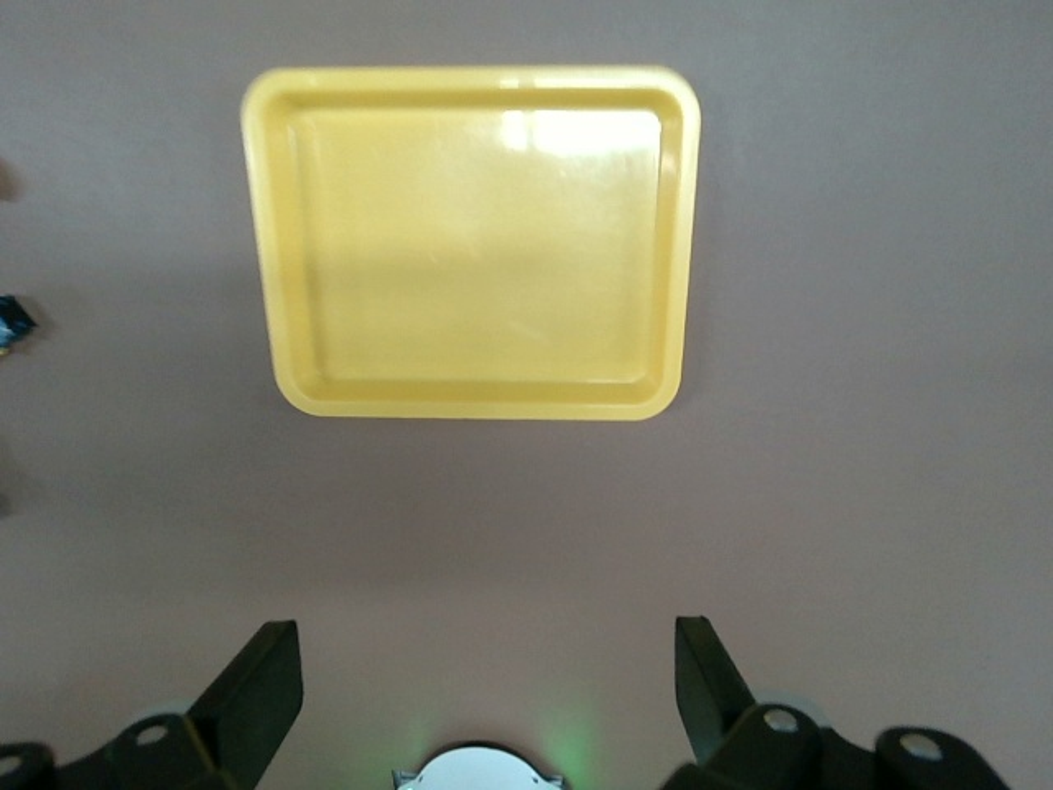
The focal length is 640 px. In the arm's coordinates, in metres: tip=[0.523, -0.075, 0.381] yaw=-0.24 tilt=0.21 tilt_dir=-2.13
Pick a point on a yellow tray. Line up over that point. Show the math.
Yellow tray: at (477, 247)
Going straight down, the gripper lands at: (542, 324)
Gap right in the image ≈ -0.051 m
Gap up in the image ≈ 0.063 m
Image right, in the arm's axes = (cos(yaw), sin(yaw)) = (cos(-0.24), sin(-0.24)) = (0.971, -0.238)
Image up, in the arm's axes = (-sin(yaw), cos(yaw)) = (0.238, 0.971)
Move = gap right · image right + gap up · image up = -0.051 · (0.971, -0.238) + 0.063 · (0.238, 0.971) = (-0.035, 0.073) m
Target = tip + move = (0.523, -0.075) + (-0.035, 0.073) = (0.488, -0.002) m
Length of the move = √((-0.035)² + 0.073²) = 0.081 m
Lined up before moving (within 0.02 m)? 0.081 ≥ 0.02, so no
